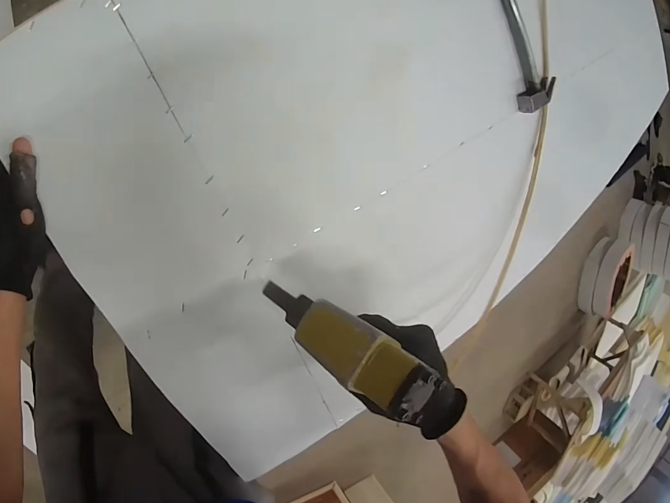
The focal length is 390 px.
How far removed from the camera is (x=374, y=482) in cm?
221.4

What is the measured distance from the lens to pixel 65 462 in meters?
0.397

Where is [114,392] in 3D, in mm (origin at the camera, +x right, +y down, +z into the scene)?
(-447, 298, 679)

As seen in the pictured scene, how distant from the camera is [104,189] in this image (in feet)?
0.982

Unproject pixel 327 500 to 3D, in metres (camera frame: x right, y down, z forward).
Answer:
(0.035, 1.509, 2.049)

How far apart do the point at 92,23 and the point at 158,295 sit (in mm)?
271

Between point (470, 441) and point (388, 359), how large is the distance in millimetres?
152

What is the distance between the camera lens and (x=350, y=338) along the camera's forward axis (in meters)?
0.291

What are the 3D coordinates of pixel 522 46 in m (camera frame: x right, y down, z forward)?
(0.325, -0.325, 0.520)

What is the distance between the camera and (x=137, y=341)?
0.357 m

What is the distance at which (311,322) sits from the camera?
12.71 inches

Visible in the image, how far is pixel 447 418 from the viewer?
0.329 meters

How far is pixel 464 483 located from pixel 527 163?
0.493 m

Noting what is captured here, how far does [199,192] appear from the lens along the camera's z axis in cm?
34.6

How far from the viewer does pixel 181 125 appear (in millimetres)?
317
